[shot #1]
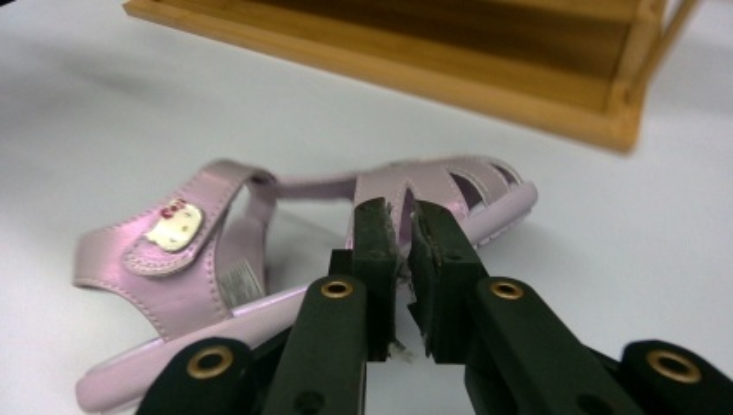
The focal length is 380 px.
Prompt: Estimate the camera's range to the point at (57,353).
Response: roughly 6.5 inches

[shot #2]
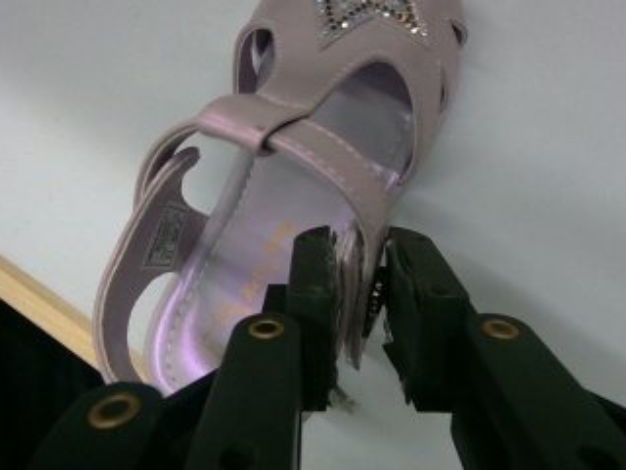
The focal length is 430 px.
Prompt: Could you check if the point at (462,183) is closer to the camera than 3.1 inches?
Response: no

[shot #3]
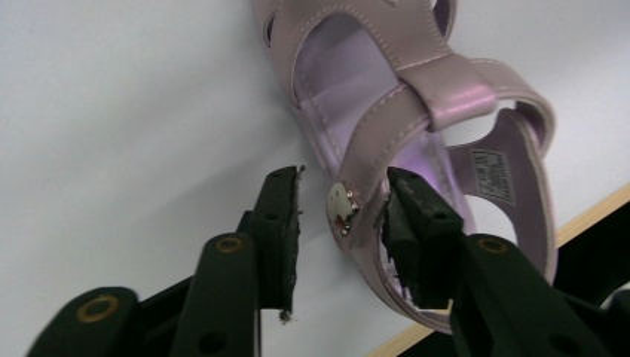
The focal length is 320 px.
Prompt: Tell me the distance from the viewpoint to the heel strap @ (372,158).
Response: roughly 3.0 inches

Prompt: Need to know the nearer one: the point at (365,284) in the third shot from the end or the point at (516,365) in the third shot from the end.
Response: the point at (516,365) in the third shot from the end

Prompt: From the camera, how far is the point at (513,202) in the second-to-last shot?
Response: roughly 5.6 inches

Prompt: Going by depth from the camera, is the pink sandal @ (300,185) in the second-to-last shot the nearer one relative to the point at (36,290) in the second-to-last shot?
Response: yes

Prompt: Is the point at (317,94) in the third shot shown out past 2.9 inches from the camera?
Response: yes

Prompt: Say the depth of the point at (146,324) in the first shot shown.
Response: roughly 6.8 inches

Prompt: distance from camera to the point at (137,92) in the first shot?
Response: roughly 11.4 inches

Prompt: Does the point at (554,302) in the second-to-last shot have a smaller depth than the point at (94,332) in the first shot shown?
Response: yes

